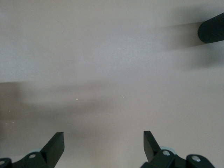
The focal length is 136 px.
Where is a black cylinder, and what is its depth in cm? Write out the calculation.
Position in the image: (211, 33)
Edge pixels: (210, 18), (210, 42)
Apparent size = 42 - 18 = 24 px
Actual size ≈ 9.1 cm
Depth = focal length * actual size / apparent size = 136 * 9.1 / 24 = 51.6 cm
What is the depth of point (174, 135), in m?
0.641
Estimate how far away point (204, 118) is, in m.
0.632
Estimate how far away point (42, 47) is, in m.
0.579
